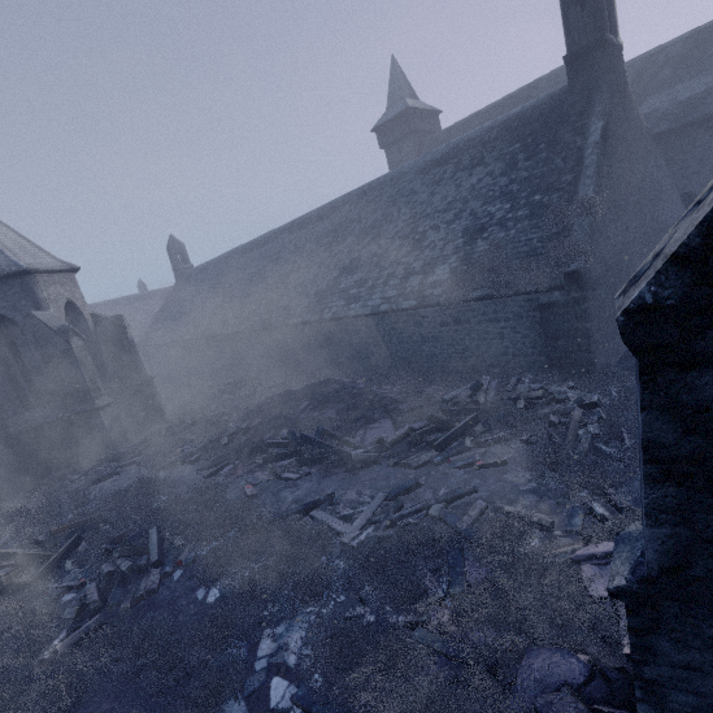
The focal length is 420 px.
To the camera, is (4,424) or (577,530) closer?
(577,530)

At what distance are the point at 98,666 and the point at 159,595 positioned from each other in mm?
1632

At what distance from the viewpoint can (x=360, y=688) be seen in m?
4.66

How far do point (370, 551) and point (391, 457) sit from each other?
11.4 feet

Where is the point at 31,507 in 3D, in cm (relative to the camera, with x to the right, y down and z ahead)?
(-1047, 487, 1380)

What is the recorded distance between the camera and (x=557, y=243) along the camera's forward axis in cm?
1128

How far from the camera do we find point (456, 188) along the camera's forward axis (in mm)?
16819

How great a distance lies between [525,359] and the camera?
12.8 m

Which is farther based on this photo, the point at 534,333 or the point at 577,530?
the point at 534,333

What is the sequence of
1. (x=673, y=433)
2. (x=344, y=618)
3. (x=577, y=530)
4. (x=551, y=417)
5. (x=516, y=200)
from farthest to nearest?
1. (x=516, y=200)
2. (x=551, y=417)
3. (x=577, y=530)
4. (x=344, y=618)
5. (x=673, y=433)

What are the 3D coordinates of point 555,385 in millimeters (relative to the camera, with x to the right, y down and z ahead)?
(5385, 768, 11034)

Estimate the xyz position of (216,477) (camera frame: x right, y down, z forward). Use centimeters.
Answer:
(-402, 348, 1213)

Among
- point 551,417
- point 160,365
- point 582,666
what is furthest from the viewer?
point 160,365

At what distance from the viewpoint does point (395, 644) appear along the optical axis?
4901mm

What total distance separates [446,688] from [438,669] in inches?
9.4

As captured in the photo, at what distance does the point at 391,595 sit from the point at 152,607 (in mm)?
4564

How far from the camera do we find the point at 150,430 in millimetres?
18309

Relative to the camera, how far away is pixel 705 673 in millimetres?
2620

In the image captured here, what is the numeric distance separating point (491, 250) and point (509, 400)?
17.1 feet

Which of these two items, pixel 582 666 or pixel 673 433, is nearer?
pixel 673 433

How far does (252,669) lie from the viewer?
558 cm

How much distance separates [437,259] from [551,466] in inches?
384

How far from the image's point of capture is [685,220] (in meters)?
2.31
